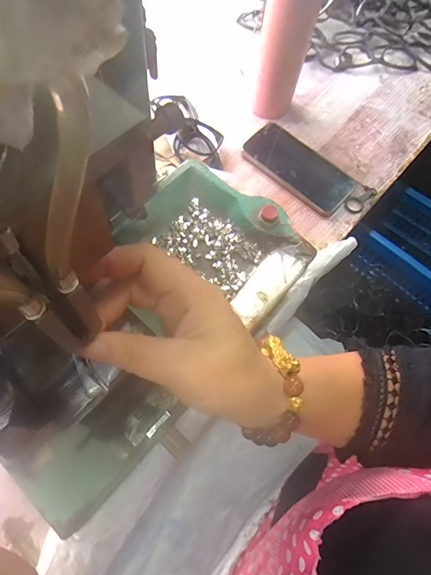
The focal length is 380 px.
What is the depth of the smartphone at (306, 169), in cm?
53.5
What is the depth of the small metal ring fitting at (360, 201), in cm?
52.6
